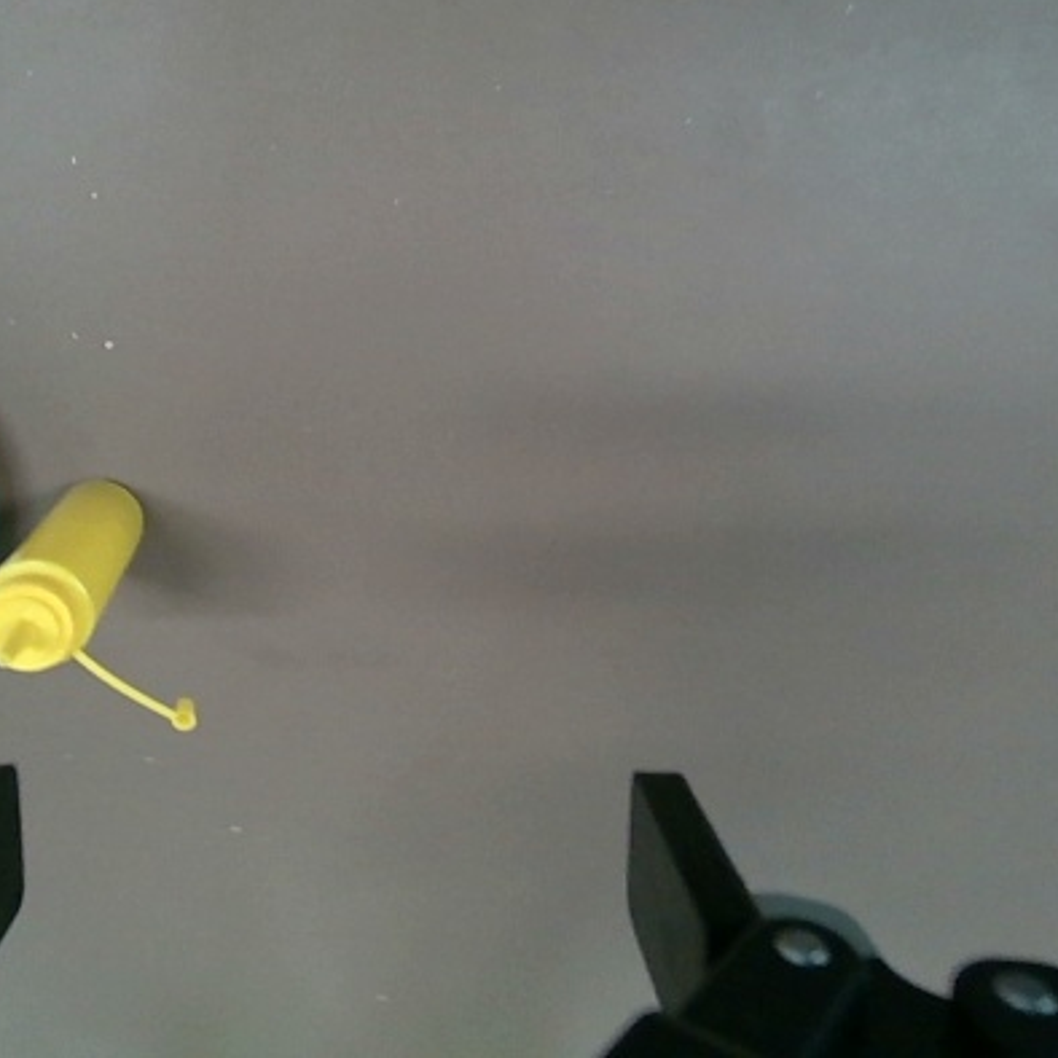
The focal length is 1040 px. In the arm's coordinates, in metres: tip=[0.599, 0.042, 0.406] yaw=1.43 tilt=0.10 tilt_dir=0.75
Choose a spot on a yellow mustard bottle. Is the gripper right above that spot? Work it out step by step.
Yellow mustard bottle: pixel (41, 600)
Where the gripper would land: (316, 393)
Error right in the picture: about -0.113 m
Error up in the picture: about -0.059 m
Picture right, in the arm's axes = (cos(yaw), sin(yaw)) = (cos(1.43), sin(1.43)) = (0.140, 0.990)
Picture up, in the arm's axes = (-sin(yaw), cos(yaw)) = (-0.990, 0.140)
Move = error right * picture right + error up * picture up = -0.113 * (0.140, 0.990) + (-0.059) * (-0.990, 0.140) = (0.043, -0.120) m
Goal = tip + move = (0.599, 0.042) + (0.043, -0.120) = (0.642, -0.078) m
Distance to move = sqrt(0.043^2 + (-0.120)^2) = 0.127 m
Lined up (within 0.02 m)? 0.127 >= 0.02, so no
